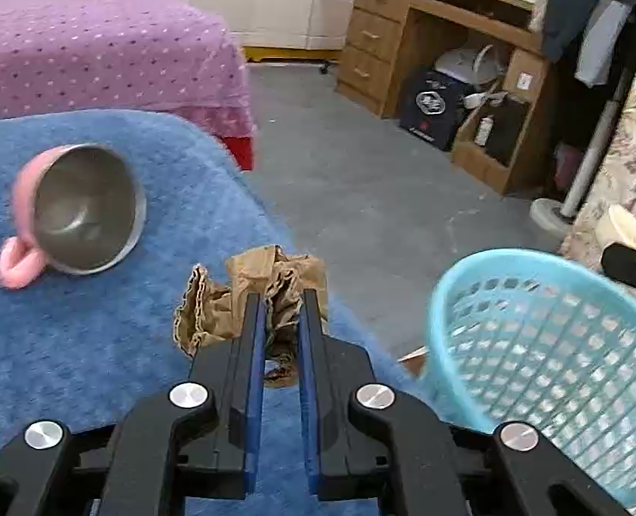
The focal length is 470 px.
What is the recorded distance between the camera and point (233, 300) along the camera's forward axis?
0.127m

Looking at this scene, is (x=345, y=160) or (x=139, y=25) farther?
(x=345, y=160)

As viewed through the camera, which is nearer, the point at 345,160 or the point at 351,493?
the point at 351,493

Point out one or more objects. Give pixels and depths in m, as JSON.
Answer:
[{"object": "crumpled brown paper wad", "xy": [255, 271], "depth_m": 0.132}, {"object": "wooden desk", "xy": [445, 15], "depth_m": 1.668}, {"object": "basket", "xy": [559, 369], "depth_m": 0.417}, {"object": "tipped pink cup", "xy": [76, 215], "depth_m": 0.277}]

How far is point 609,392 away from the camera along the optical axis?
369 mm

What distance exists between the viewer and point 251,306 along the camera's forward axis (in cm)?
11.1

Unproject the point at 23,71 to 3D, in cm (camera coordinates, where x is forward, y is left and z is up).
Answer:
(73.1, 57.9, 35.2)

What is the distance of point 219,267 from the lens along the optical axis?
28.9 cm

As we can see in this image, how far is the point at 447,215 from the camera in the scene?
146.8 cm

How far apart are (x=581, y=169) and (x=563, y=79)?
1.094 ft

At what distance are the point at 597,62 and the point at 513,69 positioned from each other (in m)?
0.416

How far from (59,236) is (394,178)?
4.698ft

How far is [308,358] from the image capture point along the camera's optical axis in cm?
9.4

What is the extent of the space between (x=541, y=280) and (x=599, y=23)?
1.196 metres

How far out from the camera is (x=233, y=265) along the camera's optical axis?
135 mm

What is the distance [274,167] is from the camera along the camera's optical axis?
1.495 metres

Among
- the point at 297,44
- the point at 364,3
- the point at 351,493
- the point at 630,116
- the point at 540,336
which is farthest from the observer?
the point at 297,44

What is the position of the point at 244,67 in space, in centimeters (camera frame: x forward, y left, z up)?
(100.2, 16.8, 43.8)
